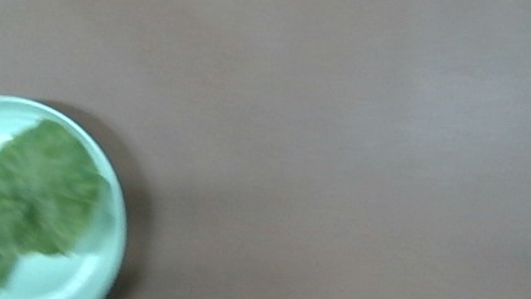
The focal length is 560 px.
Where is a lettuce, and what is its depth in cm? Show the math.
Location: (44, 185)
Edge pixels: (1, 147), (56, 255)
Span in pixels = √((56 − 1)² + (255 − 147)²) = 121 px
True span ≈ 9.7 cm
Distance from the camera = focal length × true span ÷ span in pixels = 560 × 9.7 ÷ 121 = 44.9 cm
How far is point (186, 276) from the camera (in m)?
0.454
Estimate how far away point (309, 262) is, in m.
0.449
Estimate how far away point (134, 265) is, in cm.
45.6
